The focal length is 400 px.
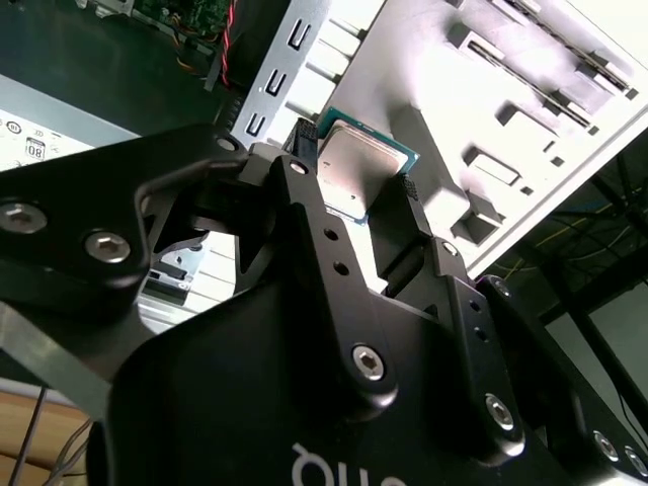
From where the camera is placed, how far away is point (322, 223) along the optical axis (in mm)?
96

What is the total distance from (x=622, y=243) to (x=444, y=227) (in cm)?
170.9

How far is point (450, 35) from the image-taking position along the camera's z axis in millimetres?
315

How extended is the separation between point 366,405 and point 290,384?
0.51 inches

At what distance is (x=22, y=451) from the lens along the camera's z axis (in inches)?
18.90

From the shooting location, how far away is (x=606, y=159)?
1.301 ft

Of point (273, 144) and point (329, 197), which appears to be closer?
point (329, 197)

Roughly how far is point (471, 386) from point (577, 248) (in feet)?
5.908

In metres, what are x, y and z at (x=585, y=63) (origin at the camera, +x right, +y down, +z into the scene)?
(0.217, -0.146, 0.326)

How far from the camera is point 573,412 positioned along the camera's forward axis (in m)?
0.092

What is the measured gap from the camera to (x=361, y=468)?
0.060 meters

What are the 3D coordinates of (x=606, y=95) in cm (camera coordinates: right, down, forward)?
(25.0, -12.8, 34.7)

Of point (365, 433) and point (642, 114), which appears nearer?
point (365, 433)

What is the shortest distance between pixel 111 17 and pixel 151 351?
0.306 meters

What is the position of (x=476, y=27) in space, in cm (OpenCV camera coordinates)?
(12.1, -16.7, 31.1)

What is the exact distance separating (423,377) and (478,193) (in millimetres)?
370

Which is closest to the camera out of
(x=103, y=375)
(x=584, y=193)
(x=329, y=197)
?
(x=103, y=375)

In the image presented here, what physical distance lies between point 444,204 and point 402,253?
0.130m

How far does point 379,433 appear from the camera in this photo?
0.217 ft

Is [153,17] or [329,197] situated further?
[153,17]

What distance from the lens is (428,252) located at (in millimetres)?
126

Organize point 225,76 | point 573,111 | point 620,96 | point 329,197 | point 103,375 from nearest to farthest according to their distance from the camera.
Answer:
point 103,375, point 329,197, point 225,76, point 573,111, point 620,96

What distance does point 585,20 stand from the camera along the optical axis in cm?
31.0
